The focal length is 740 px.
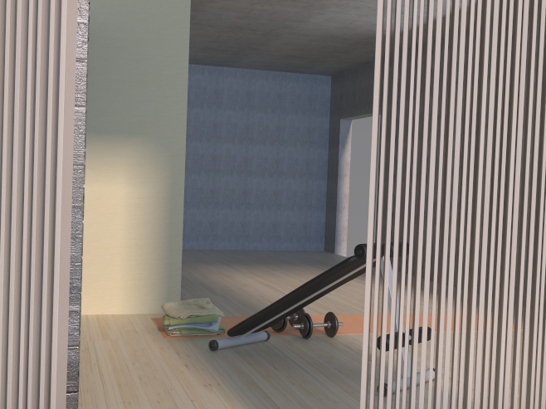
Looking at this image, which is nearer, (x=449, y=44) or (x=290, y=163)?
(x=449, y=44)

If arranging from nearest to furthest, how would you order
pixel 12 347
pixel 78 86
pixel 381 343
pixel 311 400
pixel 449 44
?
pixel 12 347, pixel 381 343, pixel 78 86, pixel 311 400, pixel 449 44

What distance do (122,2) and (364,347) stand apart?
400 cm

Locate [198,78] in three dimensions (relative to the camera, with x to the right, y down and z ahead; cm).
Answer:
(-111, -189, 1102)

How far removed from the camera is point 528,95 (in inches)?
98.0

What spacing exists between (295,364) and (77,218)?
81.7 inches

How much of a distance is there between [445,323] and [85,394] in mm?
3171

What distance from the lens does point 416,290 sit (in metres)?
2.39

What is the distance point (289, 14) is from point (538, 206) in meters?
5.40

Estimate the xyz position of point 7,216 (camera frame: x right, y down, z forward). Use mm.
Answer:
(-730, 32, 2026)

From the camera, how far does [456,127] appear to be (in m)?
2.41

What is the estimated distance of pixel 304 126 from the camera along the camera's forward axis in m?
11.5

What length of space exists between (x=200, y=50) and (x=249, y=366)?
637 centimetres

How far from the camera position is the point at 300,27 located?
8.12 meters

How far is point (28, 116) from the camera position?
2.02 metres

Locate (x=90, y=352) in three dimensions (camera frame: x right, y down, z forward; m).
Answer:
(-1.08, 0.88, 4.37)

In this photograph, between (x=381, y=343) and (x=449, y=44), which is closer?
(x=381, y=343)

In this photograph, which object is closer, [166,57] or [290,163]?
[166,57]

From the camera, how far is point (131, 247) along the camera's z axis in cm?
562

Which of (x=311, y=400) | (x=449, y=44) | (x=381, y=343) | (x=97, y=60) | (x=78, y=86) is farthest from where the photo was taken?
(x=449, y=44)

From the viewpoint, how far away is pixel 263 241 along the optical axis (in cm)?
1141

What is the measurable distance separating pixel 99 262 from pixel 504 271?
3726 millimetres

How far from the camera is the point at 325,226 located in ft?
38.3
